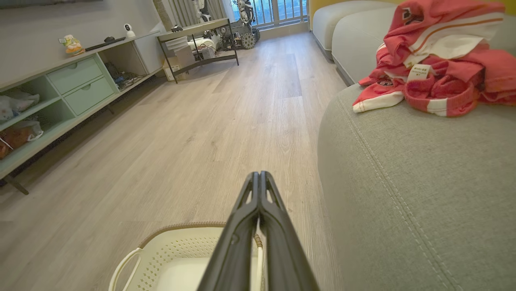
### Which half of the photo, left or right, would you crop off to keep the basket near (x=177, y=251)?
right

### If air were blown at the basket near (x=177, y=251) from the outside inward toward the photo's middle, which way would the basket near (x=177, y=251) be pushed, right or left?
right

